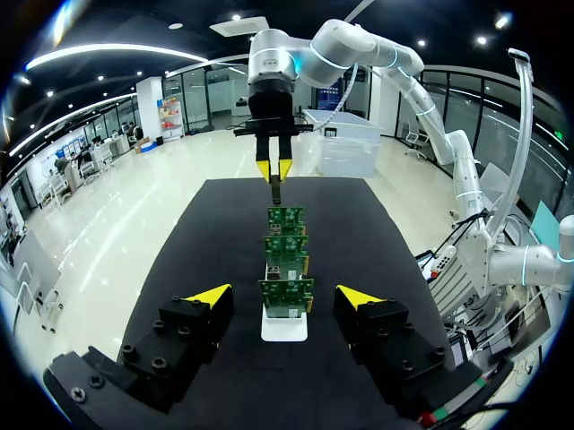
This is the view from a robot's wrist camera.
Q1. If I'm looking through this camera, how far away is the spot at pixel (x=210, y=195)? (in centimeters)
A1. 66.8 centimeters

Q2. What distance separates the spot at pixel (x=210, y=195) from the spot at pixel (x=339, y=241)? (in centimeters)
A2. 49.1 centimeters

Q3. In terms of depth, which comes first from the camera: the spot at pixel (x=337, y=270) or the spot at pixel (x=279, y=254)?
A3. the spot at pixel (x=279, y=254)

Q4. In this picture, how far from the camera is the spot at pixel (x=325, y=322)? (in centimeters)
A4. 30.8 centimeters

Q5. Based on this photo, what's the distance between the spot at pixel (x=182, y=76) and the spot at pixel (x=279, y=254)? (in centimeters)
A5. 655.9 centimeters

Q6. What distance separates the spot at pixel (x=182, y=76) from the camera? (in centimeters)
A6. 387.9 centimeters

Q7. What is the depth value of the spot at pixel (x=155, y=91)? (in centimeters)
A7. 372.8 centimeters

